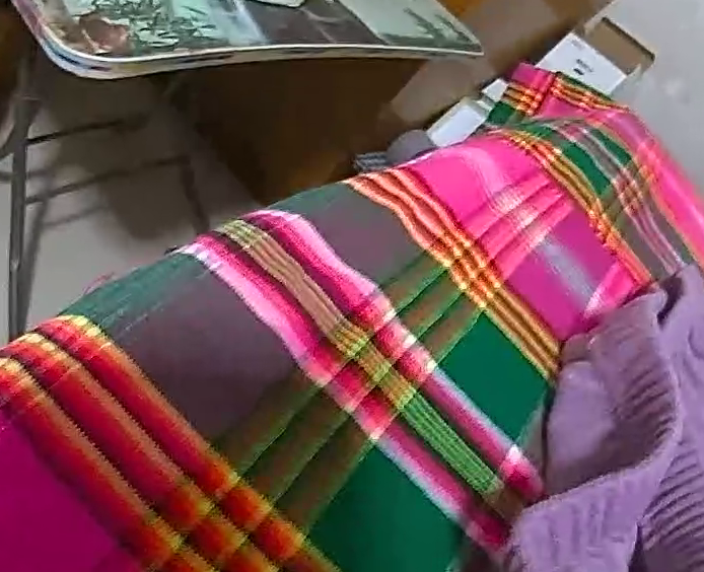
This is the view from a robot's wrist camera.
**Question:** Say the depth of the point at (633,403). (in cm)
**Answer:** That's 18.9 centimetres.

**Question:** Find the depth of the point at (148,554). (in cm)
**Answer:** 11.4 centimetres.

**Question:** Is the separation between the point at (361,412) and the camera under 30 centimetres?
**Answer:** yes

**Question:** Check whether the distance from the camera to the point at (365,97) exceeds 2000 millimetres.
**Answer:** no

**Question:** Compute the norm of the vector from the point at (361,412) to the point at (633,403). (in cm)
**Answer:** Estimated: 9.3 centimetres.

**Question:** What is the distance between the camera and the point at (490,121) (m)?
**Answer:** 0.580 metres.

